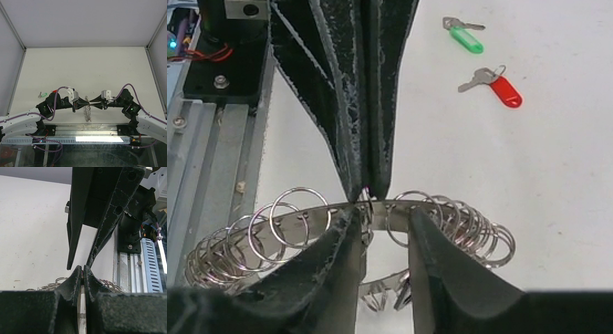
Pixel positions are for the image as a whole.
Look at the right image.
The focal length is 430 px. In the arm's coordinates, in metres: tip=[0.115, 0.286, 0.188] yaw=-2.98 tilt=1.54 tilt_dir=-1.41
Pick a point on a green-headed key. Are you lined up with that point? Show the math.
Green-headed key: at (464, 37)
Spot straight below the gripper: (383, 222)
Gap right in the image ≈ 0.108 m
Gap up in the image ≈ 0.350 m
Image right, in the arm's axes = (cos(yaw), sin(yaw)) = (cos(-2.98), sin(-2.98)) = (-0.987, -0.161)
Image up, in the arm's axes = (-sin(yaw), cos(yaw)) = (0.161, -0.987)
Move = gap right × image right + gap up × image up = 0.108 × (-0.987, -0.161) + 0.350 × (0.161, -0.987) = (-0.050, -0.363) m
New position = tip + move = (0.115, 0.286) + (-0.050, -0.363) = (0.065, -0.077) m
Distance to move = √((-0.050)² + (-0.363)²) = 0.366 m
Lined up (within 0.02 m)? 0.366 ≥ 0.02, so no
